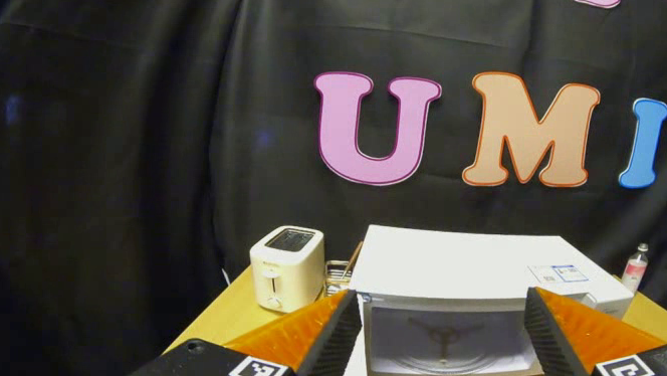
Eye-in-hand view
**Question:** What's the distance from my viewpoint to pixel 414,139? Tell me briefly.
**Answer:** Looks like 0.700 metres.

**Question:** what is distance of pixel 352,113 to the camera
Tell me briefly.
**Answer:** 0.728 metres or so.

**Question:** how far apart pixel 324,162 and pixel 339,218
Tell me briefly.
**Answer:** Best guess: 0.159 metres.

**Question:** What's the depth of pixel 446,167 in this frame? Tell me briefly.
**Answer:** It's 0.694 metres away.

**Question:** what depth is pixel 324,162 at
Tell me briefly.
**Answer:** I'd estimate 0.773 metres.

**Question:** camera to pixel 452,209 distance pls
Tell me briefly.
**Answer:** About 0.714 metres from the camera.

